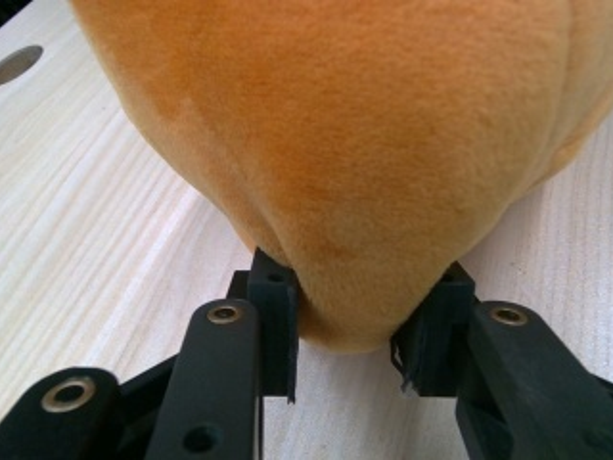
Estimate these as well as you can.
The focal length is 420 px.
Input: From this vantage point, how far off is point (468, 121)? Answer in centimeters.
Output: about 6.7 centimeters
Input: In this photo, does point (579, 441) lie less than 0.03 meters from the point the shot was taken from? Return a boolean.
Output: false
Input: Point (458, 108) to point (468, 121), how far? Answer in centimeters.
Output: about 0.3 centimeters
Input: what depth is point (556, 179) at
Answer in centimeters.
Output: about 13.2 centimeters
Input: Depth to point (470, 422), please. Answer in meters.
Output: about 0.070 meters
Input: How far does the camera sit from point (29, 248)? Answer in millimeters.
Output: about 184 millimeters
